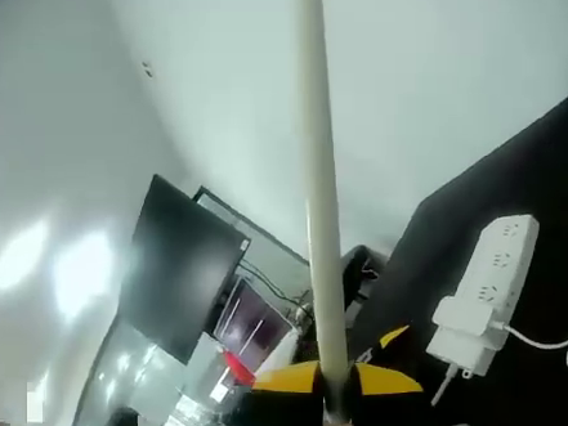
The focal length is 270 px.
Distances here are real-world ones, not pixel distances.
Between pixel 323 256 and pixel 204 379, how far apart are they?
3031mm

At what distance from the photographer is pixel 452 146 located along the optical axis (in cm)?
63.2

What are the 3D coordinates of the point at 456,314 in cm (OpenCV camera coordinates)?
(20.4, 12.1, 26.4)

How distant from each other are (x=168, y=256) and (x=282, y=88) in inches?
28.41

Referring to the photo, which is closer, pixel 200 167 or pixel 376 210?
pixel 376 210

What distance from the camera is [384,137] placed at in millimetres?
799

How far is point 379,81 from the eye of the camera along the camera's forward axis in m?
0.638

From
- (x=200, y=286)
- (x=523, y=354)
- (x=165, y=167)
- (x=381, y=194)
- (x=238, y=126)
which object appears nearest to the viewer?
(x=523, y=354)

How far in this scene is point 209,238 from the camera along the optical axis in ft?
2.768

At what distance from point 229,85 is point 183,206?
615mm

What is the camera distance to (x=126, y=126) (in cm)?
173.5

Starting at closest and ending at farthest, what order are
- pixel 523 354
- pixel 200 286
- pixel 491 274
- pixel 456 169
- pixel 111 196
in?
pixel 523 354 → pixel 491 274 → pixel 456 169 → pixel 200 286 → pixel 111 196

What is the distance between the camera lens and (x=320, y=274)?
0.093 metres

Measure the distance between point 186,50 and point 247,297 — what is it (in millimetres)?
1128

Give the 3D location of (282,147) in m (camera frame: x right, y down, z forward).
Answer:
(-0.013, -0.314, 1.288)

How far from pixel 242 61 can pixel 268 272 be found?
2.270 meters

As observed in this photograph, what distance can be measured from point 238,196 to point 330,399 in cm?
238.2

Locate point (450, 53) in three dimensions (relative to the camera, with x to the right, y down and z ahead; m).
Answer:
(0.325, -0.354, 0.428)

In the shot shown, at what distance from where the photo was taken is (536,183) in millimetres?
323

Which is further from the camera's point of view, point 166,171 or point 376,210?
point 166,171

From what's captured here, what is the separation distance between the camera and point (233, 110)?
127.8 centimetres

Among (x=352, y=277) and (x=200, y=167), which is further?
(x=200, y=167)

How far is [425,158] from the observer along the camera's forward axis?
0.746 meters
